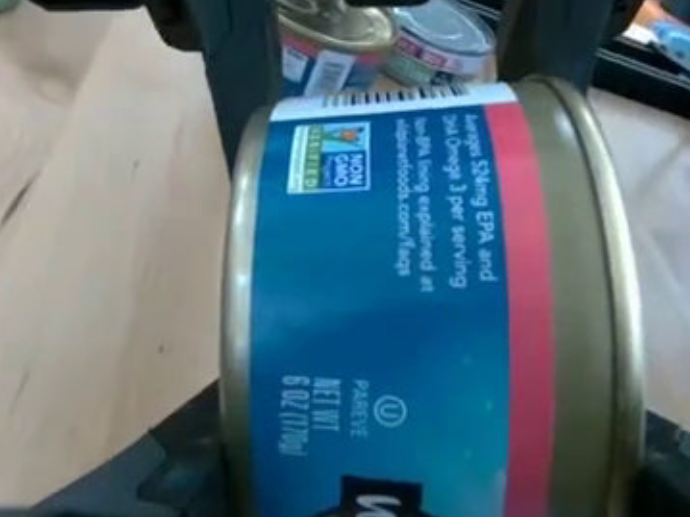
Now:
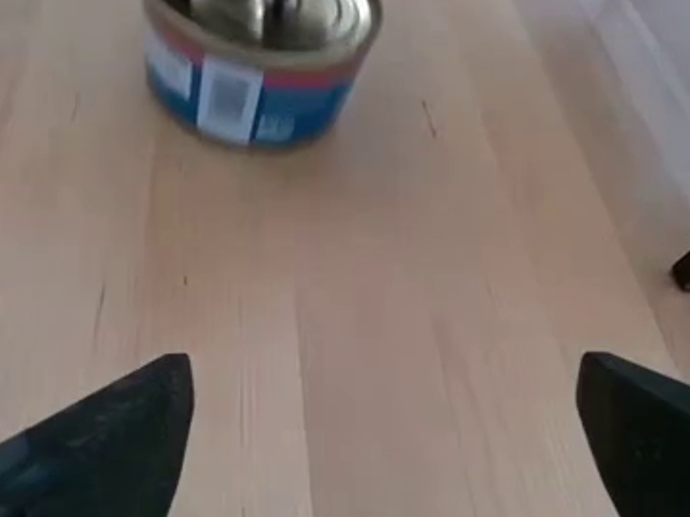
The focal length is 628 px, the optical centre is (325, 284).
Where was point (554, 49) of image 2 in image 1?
hidden
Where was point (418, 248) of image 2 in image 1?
out of view
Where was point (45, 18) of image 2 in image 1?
[6, 266]
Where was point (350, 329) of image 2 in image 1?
out of view
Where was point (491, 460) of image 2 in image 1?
out of view
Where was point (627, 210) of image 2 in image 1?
out of view
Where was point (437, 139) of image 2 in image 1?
hidden
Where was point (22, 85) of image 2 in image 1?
out of view
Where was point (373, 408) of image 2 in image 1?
out of view
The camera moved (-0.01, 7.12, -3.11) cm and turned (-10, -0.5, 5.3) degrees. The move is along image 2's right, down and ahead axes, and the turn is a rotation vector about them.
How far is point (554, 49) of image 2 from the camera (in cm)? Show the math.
In image 1: hidden, so can't triangulate
Estimated depth ≈ 33.3 cm
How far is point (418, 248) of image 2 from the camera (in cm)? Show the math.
In image 1: out of view, so can't triangulate
Estimated depth ≈ 22.7 cm
